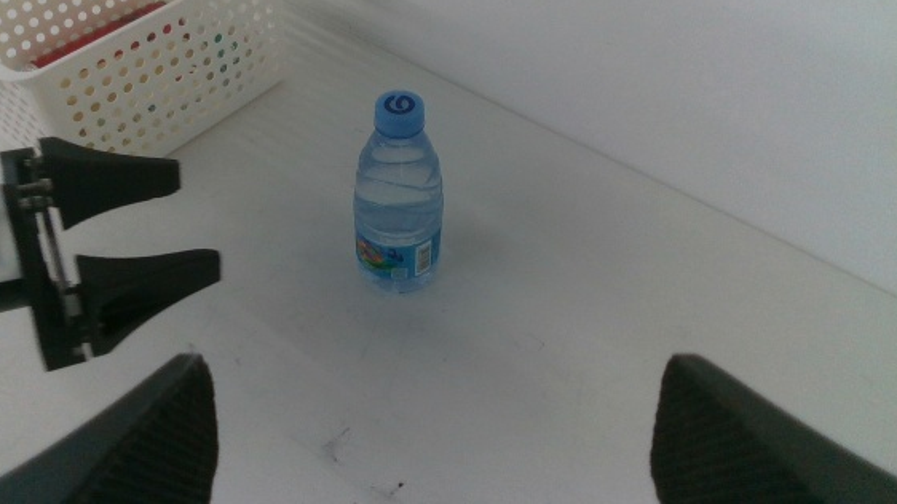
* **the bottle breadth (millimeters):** 60
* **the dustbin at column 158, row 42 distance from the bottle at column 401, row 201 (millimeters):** 247
